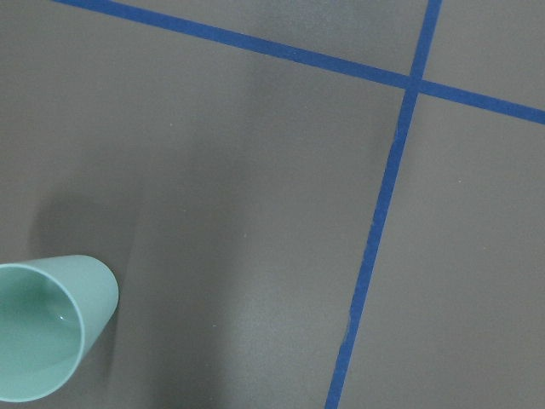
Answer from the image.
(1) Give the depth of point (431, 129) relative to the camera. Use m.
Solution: 0.296 m
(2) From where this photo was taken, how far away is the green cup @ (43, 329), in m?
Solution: 0.275 m
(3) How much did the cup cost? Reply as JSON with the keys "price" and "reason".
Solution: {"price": null, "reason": "The photo doesn't show what the cup cost, so I can't tell."}
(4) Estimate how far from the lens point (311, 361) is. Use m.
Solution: 0.305 m
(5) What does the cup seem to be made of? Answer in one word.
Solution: Plastic
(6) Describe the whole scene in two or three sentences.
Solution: A pale green cup lies on its side at the lower left, with its open end facing the left edge of the photo. It rests on a plain grey surface marked with two blue lines that cross near the upper right. A soft shadow falls on the surface around the cup.
